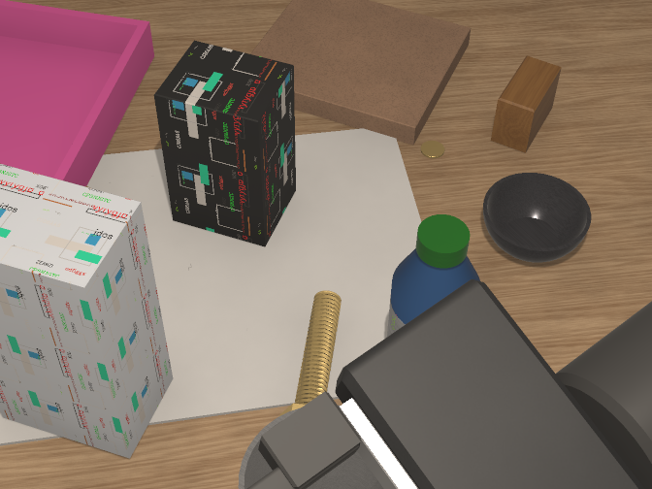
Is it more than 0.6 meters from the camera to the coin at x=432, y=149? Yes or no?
Yes.

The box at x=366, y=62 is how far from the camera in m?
0.898

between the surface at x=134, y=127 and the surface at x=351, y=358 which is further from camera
surface at x=134, y=127

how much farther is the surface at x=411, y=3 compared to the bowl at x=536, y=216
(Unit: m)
0.189

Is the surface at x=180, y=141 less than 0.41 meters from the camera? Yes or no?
No.

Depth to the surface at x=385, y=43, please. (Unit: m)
0.916

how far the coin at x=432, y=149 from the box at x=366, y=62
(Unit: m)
0.106

